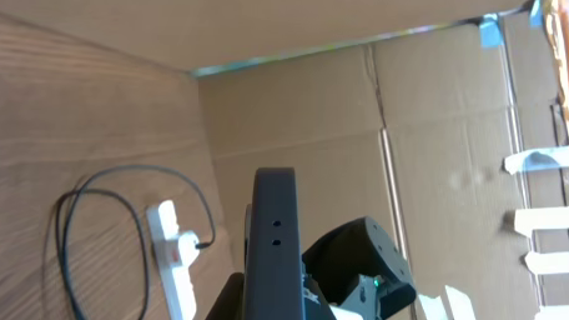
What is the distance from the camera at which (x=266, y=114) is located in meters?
1.024

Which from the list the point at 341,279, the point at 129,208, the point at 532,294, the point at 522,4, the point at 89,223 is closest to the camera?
the point at 341,279

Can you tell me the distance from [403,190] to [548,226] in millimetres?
355

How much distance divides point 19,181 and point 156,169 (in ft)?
1.054

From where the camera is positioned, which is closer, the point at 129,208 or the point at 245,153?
the point at 129,208

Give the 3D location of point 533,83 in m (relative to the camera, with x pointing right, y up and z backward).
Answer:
(0.585, 0.180, -0.949)

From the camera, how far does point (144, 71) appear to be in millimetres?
735

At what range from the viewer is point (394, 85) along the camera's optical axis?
3.212ft

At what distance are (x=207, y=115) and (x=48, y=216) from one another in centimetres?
63.2

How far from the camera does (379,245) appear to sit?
29.4cm

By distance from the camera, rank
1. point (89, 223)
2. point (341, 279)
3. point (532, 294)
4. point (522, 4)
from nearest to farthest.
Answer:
point (341, 279)
point (89, 223)
point (522, 4)
point (532, 294)

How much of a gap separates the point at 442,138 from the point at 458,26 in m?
0.264

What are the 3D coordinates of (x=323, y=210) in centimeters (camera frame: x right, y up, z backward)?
(9.9, -12.8, -103.6)

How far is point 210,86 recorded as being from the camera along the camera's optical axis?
3.384 feet

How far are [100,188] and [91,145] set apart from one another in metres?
0.058

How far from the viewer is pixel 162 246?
65.3cm

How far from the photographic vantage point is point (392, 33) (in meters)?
0.931

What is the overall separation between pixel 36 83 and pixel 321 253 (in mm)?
375

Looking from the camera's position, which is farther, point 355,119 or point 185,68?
point 355,119

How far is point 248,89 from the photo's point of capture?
1021mm

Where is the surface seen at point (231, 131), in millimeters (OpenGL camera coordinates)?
(-136, 72, -1039)

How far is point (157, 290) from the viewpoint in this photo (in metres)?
0.646

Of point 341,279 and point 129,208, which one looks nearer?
point 341,279
